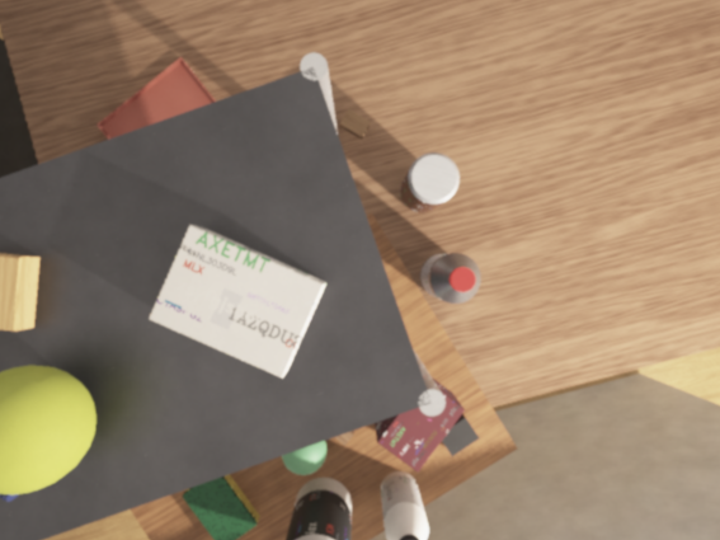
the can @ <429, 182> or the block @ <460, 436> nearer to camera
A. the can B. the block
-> A. the can
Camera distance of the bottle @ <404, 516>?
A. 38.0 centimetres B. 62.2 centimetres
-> B. 62.2 centimetres
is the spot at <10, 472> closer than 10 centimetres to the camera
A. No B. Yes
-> A. No
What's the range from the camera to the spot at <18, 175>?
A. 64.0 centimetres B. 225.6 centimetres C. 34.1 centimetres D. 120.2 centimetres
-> C. 34.1 centimetres
